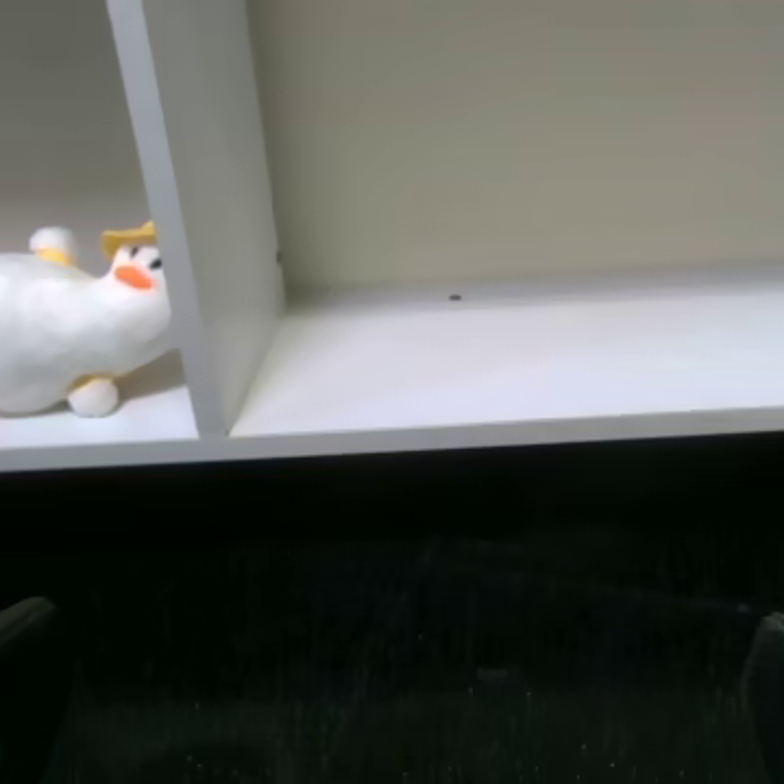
Seen from the wrist camera, the white goose plush is offset from the fingertips by sixteen centimetres left.
Ignoring sideways offset, the white goose plush is ahead of the fingertips along the approach axis by twenty-two centimetres.
